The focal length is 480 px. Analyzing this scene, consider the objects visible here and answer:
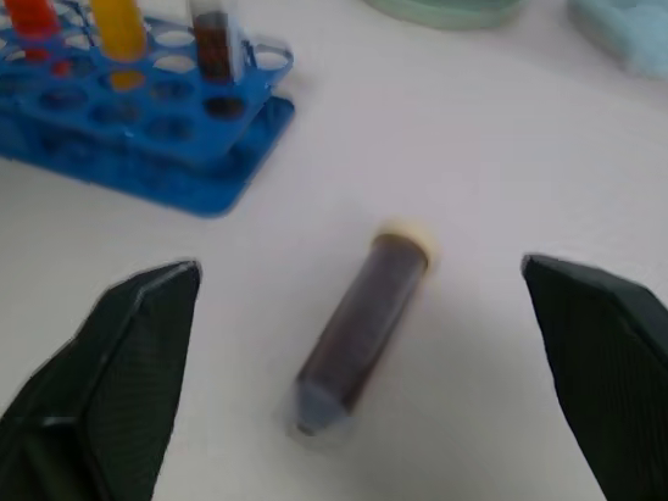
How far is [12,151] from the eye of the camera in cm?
29.0

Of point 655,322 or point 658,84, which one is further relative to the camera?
point 658,84

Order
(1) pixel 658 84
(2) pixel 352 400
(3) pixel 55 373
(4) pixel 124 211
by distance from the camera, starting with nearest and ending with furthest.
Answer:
1. (3) pixel 55 373
2. (2) pixel 352 400
3. (4) pixel 124 211
4. (1) pixel 658 84

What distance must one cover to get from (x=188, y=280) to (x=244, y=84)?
9.13 inches

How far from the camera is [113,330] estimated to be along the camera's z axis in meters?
0.07

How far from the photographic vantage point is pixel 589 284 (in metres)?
0.08

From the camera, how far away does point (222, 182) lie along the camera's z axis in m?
0.29

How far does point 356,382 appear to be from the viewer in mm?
192

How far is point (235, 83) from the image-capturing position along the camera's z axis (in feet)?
0.96

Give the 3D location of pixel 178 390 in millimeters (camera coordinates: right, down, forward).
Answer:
(-28, 25, 87)

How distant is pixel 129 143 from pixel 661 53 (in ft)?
1.51

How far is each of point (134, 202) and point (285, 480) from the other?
17.9 cm

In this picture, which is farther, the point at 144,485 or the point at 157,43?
the point at 157,43

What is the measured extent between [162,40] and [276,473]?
0.943 ft

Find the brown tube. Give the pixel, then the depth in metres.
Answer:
[360, 326], 0.203 metres

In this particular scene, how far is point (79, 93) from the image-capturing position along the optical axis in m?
0.28

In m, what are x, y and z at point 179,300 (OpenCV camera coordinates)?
(-0.028, 0.009, 0.087)

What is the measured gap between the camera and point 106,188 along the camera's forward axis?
0.939 ft
